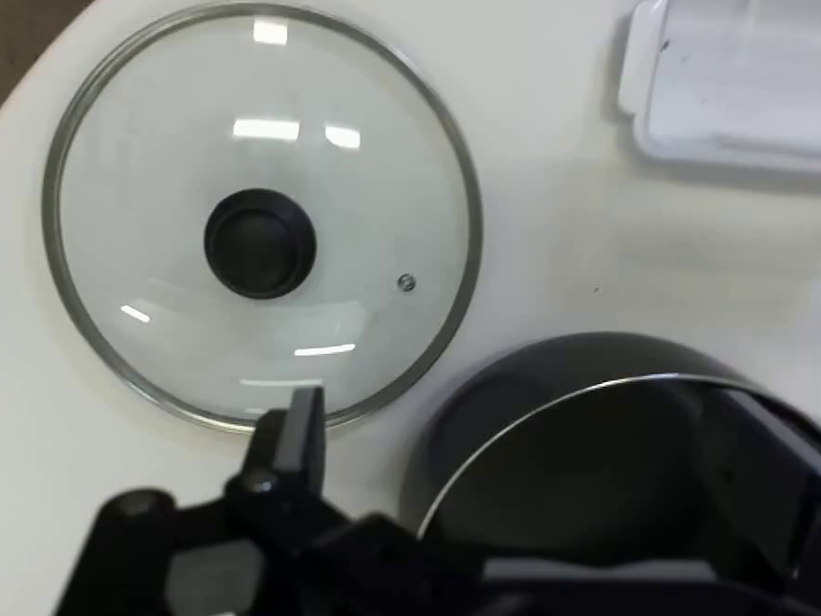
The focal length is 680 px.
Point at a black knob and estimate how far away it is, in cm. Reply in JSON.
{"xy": [261, 240], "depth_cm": 33.5}
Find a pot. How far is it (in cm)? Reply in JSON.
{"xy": [551, 473], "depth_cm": 43.4}
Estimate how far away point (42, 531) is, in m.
0.455
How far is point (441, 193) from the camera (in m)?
0.398
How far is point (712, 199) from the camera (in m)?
0.399
